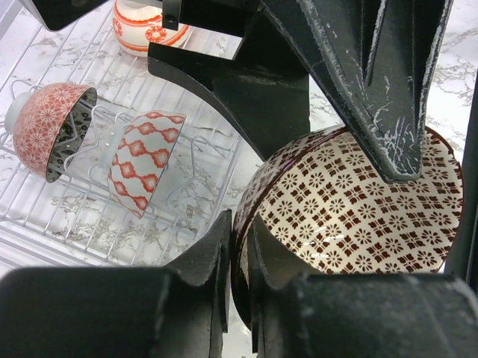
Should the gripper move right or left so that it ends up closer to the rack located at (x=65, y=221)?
left
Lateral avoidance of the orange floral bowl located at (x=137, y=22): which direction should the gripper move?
right
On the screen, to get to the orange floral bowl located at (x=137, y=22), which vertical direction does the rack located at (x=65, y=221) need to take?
up
